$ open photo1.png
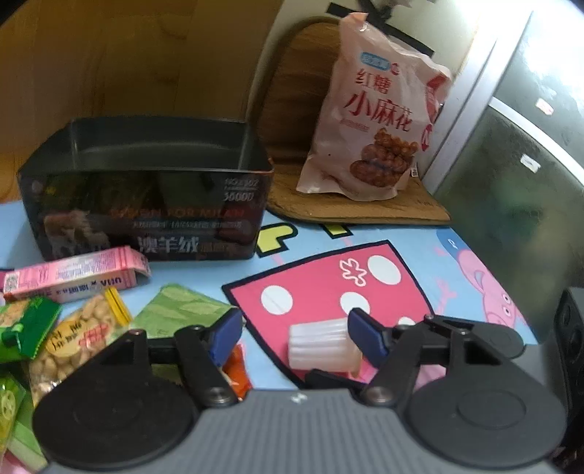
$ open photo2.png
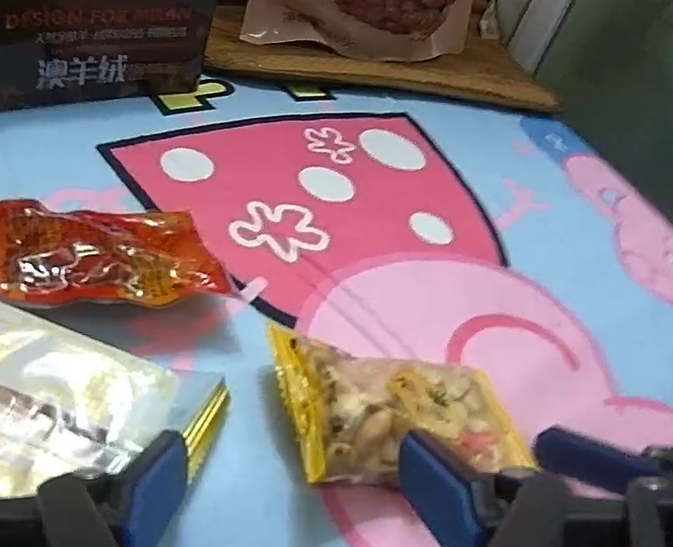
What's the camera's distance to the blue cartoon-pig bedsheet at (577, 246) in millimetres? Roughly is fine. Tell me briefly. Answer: Approximately 352 millimetres.
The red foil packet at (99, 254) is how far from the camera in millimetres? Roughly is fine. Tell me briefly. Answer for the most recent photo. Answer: Somewhere near 196 millimetres.
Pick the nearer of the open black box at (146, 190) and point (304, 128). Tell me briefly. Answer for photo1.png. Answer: The open black box at (146, 190) sits closer.
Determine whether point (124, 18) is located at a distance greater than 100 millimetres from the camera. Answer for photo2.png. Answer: Yes
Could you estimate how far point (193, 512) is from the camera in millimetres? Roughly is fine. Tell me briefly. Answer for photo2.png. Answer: Somewhere near 166 millimetres.
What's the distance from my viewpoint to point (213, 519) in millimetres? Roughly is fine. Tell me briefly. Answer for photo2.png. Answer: Approximately 167 millimetres.
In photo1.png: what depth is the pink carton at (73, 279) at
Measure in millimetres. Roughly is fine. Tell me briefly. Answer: Roughly 137 millimetres.
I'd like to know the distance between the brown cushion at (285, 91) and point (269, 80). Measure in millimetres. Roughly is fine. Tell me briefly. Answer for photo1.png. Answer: About 26 millimetres.
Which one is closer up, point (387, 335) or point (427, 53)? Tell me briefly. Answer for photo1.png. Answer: The nearer one is point (387, 335).
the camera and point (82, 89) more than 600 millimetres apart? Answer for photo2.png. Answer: No
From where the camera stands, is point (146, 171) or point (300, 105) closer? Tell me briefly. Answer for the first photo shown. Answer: Should be point (146, 171).
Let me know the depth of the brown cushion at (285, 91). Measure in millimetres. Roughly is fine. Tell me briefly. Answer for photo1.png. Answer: That's 302 millimetres.
